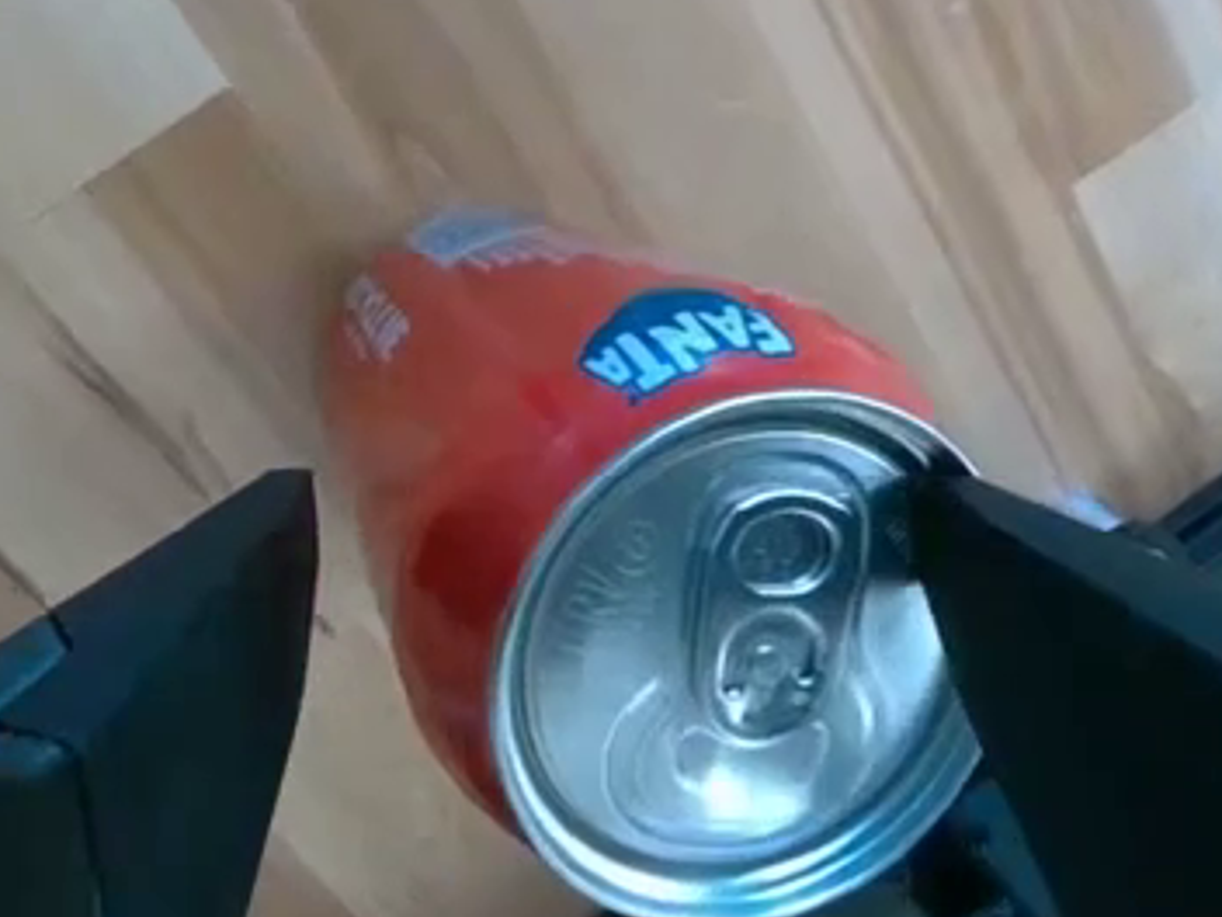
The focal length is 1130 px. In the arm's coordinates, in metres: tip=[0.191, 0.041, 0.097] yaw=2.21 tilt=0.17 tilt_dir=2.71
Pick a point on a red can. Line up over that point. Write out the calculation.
Red can: pixel (630, 442)
Where the gripper would land: (645, 516)
Offset right in the picture ≈ -0.004 m
Offset up in the picture ≈ 0.011 m
Picture right, in the arm's axes = (cos(yaw), sin(yaw)) = (cos(2.21), sin(2.21)) = (-0.597, 0.803)
Picture up, in the arm's axes = (-sin(yaw), cos(yaw)) = (-0.803, -0.597)
Move = offset right × picture right + offset up × picture up = -0.004 × (-0.597, 0.803) + 0.011 × (-0.803, -0.597) = (-0.006, -0.010) m
Target = tip + move = (0.191, 0.041) + (-0.006, -0.010) = (0.185, 0.031) m
Distance to move = √((-0.006)² + (-0.010)²) = 0.012 m
Lined up before moving (within 0.02 m)? 0.012 < 0.02, so yes
